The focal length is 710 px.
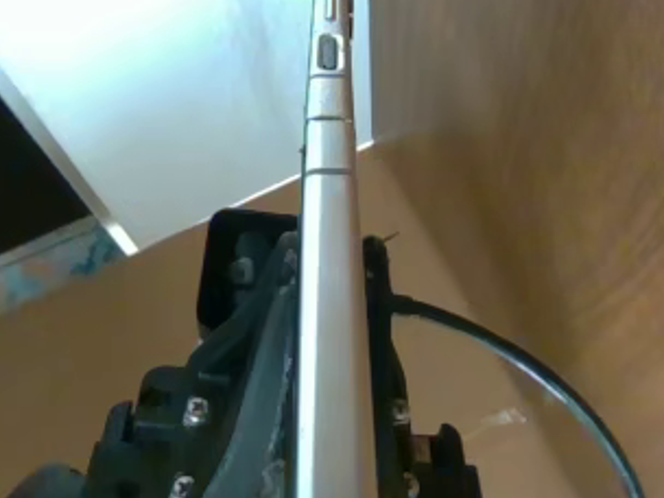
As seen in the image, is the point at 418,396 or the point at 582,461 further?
the point at 418,396

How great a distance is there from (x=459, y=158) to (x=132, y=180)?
0.40 meters

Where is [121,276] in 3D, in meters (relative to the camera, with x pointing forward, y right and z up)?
(0.946, -0.279, -0.036)

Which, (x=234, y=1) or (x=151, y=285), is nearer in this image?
(x=234, y=1)

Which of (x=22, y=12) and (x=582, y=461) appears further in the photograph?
(x=582, y=461)

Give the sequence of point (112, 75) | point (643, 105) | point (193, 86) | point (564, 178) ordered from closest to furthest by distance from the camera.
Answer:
point (643, 105), point (564, 178), point (112, 75), point (193, 86)

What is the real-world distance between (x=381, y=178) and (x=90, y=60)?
42.5 centimetres

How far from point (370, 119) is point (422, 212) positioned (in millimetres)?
153

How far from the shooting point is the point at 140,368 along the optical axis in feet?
2.94

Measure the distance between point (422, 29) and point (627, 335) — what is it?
12.79 inches

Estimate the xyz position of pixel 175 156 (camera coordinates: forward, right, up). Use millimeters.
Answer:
(856, -187, 112)

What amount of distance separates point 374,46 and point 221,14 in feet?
0.63

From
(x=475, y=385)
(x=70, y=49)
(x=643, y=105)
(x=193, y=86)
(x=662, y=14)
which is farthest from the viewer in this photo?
(x=475, y=385)

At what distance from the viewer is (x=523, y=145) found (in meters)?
0.56

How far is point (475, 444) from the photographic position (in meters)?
0.83

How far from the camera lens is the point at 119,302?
3.059 feet

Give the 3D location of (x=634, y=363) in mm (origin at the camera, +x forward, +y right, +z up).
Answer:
(533, 229, -87)

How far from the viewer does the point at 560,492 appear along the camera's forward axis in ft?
2.62

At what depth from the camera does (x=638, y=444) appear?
0.59 metres

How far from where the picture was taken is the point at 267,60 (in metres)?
0.78

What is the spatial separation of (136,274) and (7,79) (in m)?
0.34

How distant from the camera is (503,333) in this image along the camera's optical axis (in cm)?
81.7

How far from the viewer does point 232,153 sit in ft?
2.94
